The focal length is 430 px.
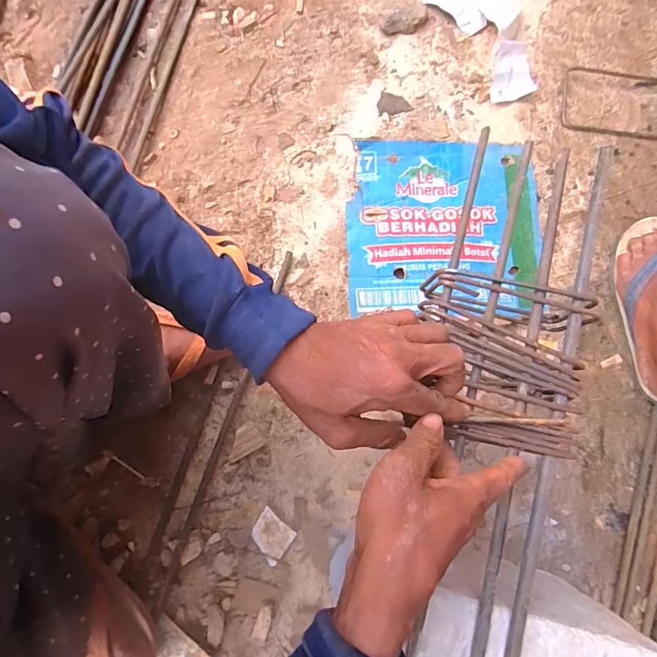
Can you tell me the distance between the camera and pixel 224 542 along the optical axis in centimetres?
52.9

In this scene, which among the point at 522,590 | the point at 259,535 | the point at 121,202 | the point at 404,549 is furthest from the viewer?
the point at 259,535

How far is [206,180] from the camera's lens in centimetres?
61.1

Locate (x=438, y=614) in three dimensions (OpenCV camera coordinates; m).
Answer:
(0.085, 0.221, 0.326)

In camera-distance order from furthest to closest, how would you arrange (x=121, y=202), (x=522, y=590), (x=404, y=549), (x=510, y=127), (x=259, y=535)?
1. (x=510, y=127)
2. (x=259, y=535)
3. (x=522, y=590)
4. (x=121, y=202)
5. (x=404, y=549)

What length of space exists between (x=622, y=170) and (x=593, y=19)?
0.847ft

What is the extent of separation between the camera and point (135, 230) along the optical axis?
287 millimetres

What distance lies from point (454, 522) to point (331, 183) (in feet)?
1.585

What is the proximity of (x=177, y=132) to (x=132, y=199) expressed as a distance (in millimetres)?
395

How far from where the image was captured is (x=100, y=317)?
199 mm

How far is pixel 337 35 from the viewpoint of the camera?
0.647m

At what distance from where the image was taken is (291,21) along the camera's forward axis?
2.129ft

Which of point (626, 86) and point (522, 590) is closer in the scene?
point (522, 590)

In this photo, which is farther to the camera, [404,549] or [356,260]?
[356,260]

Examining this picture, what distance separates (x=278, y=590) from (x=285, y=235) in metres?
0.455

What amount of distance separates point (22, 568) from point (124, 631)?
15.4 cm

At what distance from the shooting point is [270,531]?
521 mm

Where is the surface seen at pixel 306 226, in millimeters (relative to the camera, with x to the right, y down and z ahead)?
(-29, -142, 593)

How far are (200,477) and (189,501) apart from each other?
3.1 cm

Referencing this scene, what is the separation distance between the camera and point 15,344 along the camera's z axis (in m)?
0.160

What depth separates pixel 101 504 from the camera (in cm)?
54.1

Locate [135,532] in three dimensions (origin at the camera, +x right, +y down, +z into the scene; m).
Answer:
(-0.240, 0.253, 0.533)

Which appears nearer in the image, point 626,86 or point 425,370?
point 425,370
